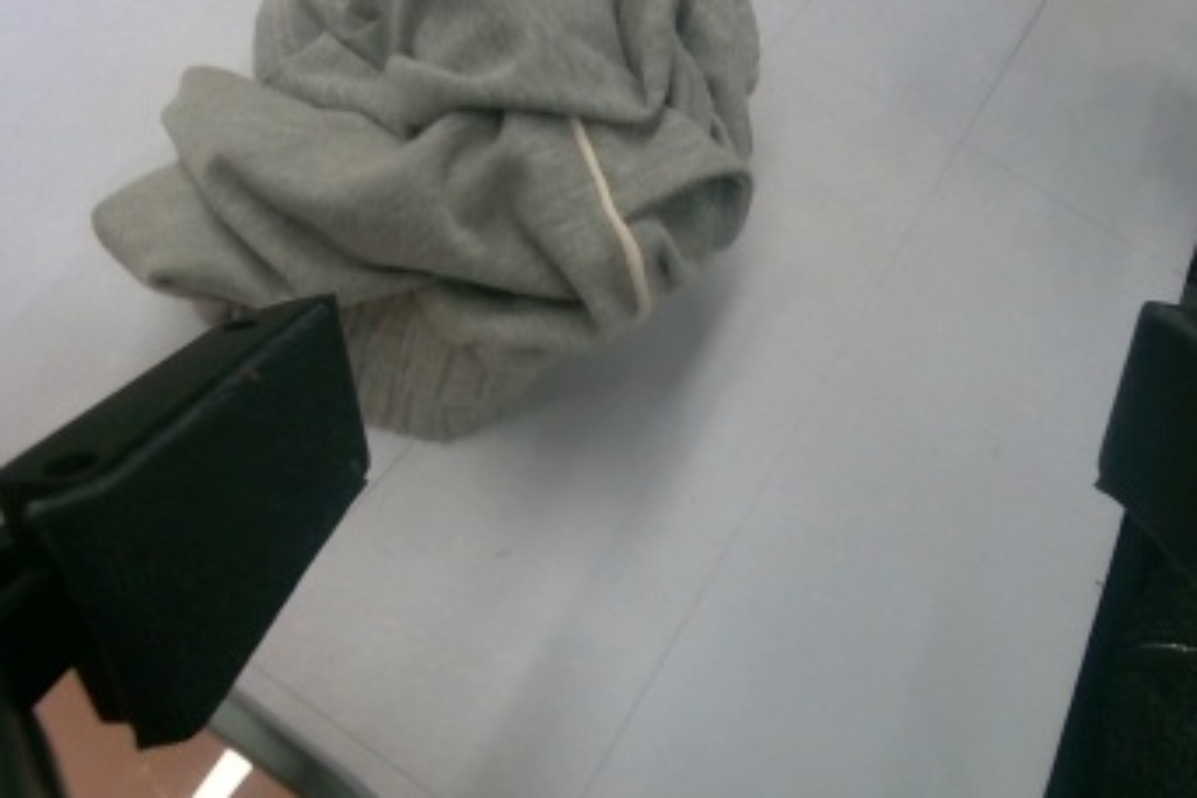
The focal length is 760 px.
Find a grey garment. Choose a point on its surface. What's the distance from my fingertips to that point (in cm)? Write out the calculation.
Where the fingertips would meet: pixel (716, 362), depth ≈ 10.8 cm
Grey garment: pixel (379, 180), depth ≈ 16.5 cm
Ahead = object depth - fingertip depth = 16.5 - 10.8 = 5.7 cm
Right of the fingertips ≈ -7.1 cm
Down from the fingertips ≈ -4.2 cm
Total distance = √(ahead² + right² + down²) = √(5.7² + (-7.1)² + (-4.2)²) = 10.0 cm
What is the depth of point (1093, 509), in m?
0.252
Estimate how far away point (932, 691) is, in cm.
21.4
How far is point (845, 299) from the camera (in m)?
0.272
